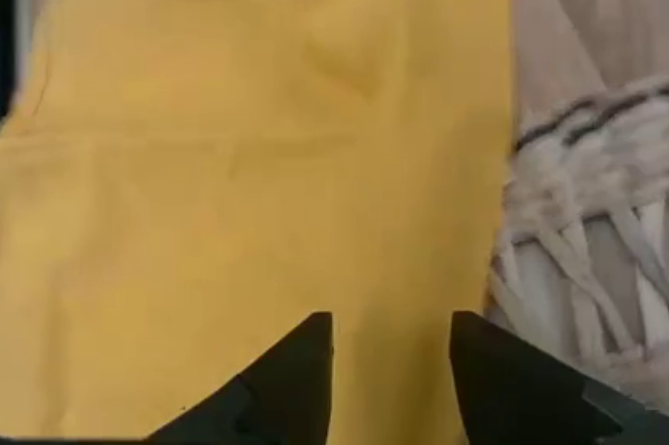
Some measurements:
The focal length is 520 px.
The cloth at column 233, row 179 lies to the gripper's left.
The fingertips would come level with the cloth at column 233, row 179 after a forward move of 7.5 centimetres.
